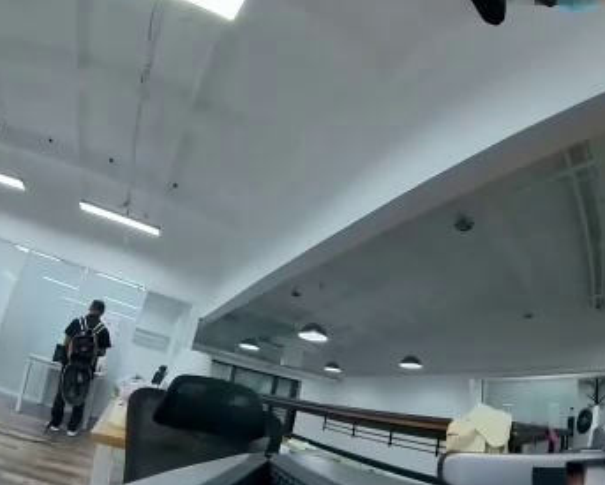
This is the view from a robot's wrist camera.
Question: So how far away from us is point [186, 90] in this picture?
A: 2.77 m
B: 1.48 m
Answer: A

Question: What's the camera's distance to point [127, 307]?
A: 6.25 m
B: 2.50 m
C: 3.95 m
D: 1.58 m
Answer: C

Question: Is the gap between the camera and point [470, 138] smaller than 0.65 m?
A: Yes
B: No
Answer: B

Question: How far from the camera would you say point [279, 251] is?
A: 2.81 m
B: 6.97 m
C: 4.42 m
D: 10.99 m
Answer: A

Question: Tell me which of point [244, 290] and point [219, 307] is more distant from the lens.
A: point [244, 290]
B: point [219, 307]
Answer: B

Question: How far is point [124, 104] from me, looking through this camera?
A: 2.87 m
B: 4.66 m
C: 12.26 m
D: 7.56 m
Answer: A

